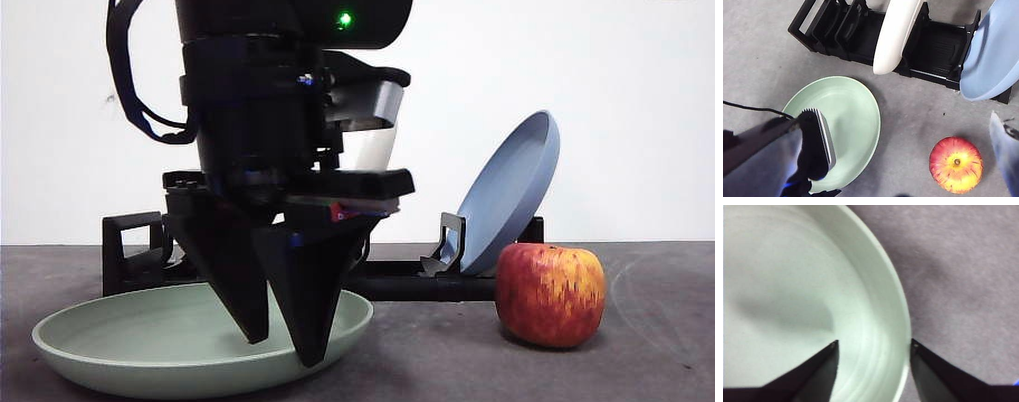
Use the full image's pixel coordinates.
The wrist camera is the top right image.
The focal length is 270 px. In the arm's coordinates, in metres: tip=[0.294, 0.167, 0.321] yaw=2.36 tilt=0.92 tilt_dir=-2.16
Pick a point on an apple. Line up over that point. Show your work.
Apple: pixel (956, 163)
Going straight down, the gripper lands at: (945, 190)
Error right in the picture ≈ 0.016 m
Error up in the picture ≈ 0.029 m
Picture right, in the arm's axes = (cos(yaw), sin(yaw)) = (cos(2.36), sin(2.36)) = (-0.710, 0.704)
Picture up, in the arm's axes = (-sin(yaw), cos(yaw)) = (-0.704, -0.710)
Move = error right * picture right + error up * picture up = 0.016 * (-0.710, 0.704) + 0.029 * (-0.704, -0.710) = (-0.032, -0.009) m
New position = tip + move = (0.294, 0.167) + (-0.032, -0.009) = (0.262, 0.158) m
Distance to move = sqrt((-0.032)^2 + (-0.009)^2) = 0.033 m
Lined up to begin with (within 0.02 m)? 0.033 >= 0.02, so no
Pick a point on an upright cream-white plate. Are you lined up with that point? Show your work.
Upright cream-white plate: pixel (902, 7)
Going straight down, the gripper lands at: (945, 190)
Error right in the picture ≈ -0.022 m
Error up in the picture ≈ 0.183 m
Picture right, in the arm's axes = (cos(yaw), sin(yaw)) = (cos(2.36), sin(2.36)) = (-0.710, 0.704)
Picture up, in the arm's axes = (-sin(yaw), cos(yaw)) = (-0.704, -0.710)
Move = error right * picture right + error up * picture up = -0.022 * (-0.710, 0.704) + 0.183 * (-0.704, -0.710) = (-0.113, -0.145) m
New position = tip + move = (0.294, 0.167) + (-0.113, -0.145) = (0.181, 0.022) m
Distance to move = sqrt((-0.113)^2 + (-0.145)^2) = 0.184 m
Lined up (within 0.02 m)? 0.184 >= 0.02, so no
